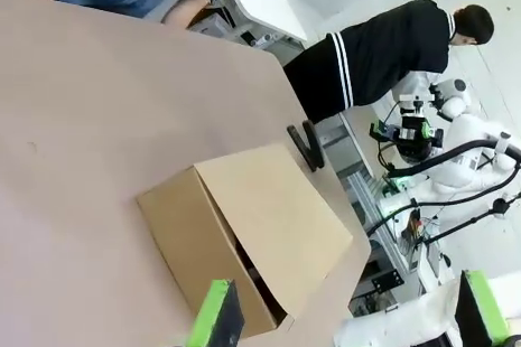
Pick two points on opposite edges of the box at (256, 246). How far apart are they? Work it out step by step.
True size ≈ 18.7 cm
Edge pixels: (210, 160), (295, 317)
Size in the image = sqrt((295 - 210)^2 + (317 - 160)^2) = 179 px
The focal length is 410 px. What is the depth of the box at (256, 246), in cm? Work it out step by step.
Distance from the camera = focal length * true size / size in the image = 410 * 18.7 / 179 = 42.8 cm
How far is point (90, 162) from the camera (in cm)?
36.2
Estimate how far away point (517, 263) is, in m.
3.363
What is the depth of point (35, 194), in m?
0.287
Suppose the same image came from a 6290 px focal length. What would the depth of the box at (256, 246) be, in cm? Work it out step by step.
Distance from the camera = focal length * true size / size in the image = 6290 * 18.7 / 179 = 657.1 cm
